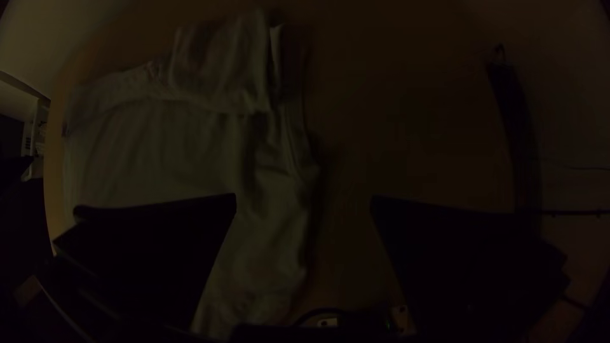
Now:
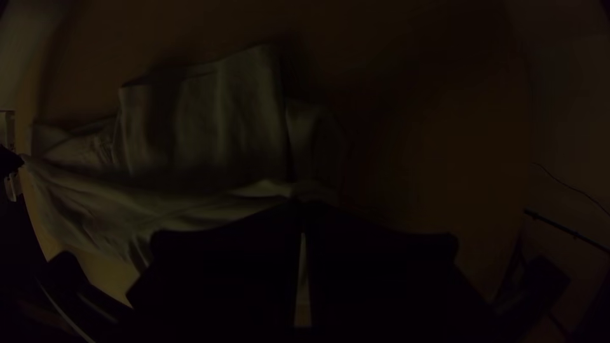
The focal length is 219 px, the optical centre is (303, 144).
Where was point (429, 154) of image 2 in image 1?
[372, 59]
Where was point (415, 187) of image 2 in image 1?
[365, 79]
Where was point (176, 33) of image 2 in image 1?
[218, 13]
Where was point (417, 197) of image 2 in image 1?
[369, 87]
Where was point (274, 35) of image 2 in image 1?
[272, 10]
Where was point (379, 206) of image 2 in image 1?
[337, 91]
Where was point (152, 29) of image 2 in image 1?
[203, 12]
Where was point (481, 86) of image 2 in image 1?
[411, 25]
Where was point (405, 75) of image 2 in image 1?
[347, 20]
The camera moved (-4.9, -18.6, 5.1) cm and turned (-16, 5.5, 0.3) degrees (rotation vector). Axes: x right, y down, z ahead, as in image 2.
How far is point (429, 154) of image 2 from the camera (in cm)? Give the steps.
Same point in image 1: (372, 59)
Lens distortion: too large to triangulate
Depth: about 17.4 cm
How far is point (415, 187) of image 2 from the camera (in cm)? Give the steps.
Same point in image 1: (365, 79)
Lens distortion: too large to triangulate
Depth: about 17.7 cm
